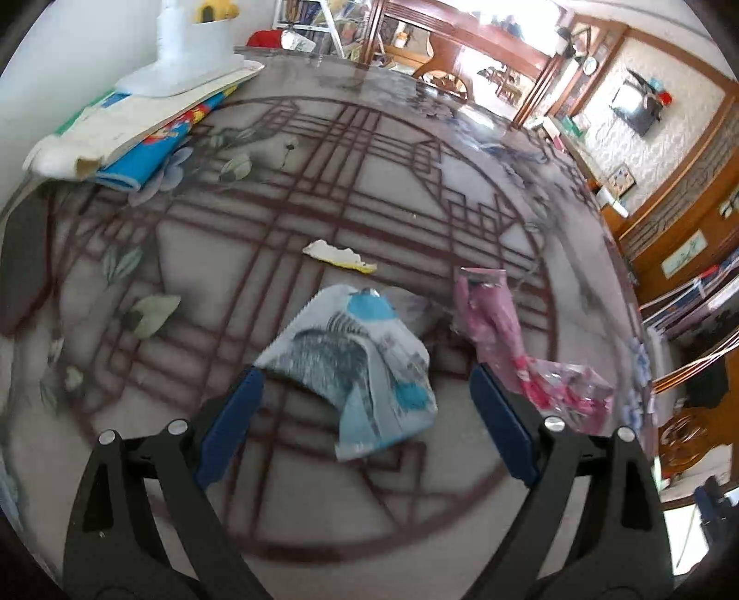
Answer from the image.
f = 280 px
What's the camera depth reading for the surface at (510,348)? Roughly is fine.
Answer: 13 centimetres
How far does the surface at (532,412) lie from the point of view of this shot? Roughly is fine.
Answer: 7 centimetres
What's the range from the camera to the surface at (410,293)? Roughly is fine.
Answer: 18 centimetres
Is the distance from the camera to the surface at (396,436) greater than the distance to the surface at (473,463)? Write 1 for yes and 0 for no.
Answer: 0
Give the 3D distance separating the surface at (202,340) and the surface at (396,436). Roughly is fine.
Answer: 11 centimetres
Which is the more faraway one, the surface at (208,244) or the surface at (202,340)?
Answer: the surface at (208,244)
